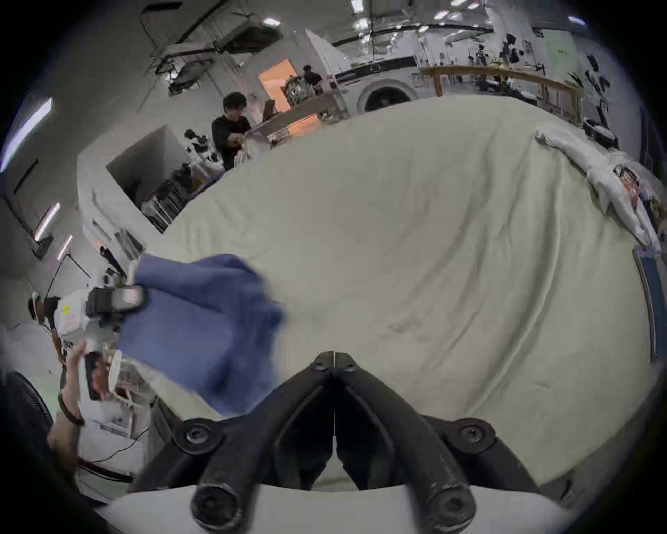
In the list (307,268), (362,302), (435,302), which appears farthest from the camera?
(307,268)

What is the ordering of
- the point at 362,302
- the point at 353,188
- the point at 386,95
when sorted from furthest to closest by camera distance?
1. the point at 386,95
2. the point at 353,188
3. the point at 362,302

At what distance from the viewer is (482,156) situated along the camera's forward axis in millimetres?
230

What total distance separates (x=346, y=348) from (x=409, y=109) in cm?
80.3

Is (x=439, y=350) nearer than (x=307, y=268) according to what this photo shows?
Yes

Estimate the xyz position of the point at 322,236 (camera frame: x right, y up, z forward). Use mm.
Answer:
(-15, 41, 261)

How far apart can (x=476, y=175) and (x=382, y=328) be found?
0.250 metres

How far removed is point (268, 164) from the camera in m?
0.657

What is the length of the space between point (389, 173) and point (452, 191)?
0.371 feet

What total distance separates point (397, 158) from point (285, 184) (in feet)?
0.855

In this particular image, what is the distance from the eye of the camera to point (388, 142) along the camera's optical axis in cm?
37.8

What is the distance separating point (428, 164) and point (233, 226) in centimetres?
40.9

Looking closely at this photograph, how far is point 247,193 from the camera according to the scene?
20.35 inches

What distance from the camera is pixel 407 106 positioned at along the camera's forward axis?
598 millimetres

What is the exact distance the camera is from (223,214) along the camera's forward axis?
49.7 cm

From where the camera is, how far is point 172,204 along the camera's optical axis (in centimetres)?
357.9

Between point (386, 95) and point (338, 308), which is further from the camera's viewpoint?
point (386, 95)

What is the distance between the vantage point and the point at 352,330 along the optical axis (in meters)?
0.167

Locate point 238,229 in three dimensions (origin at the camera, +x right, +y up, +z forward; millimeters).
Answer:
(-201, 80, 384)

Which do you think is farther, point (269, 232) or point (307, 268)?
point (269, 232)

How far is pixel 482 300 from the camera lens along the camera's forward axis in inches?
5.20

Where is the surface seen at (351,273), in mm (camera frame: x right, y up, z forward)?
(19, -7, 205)

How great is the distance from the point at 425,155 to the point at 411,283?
258 mm
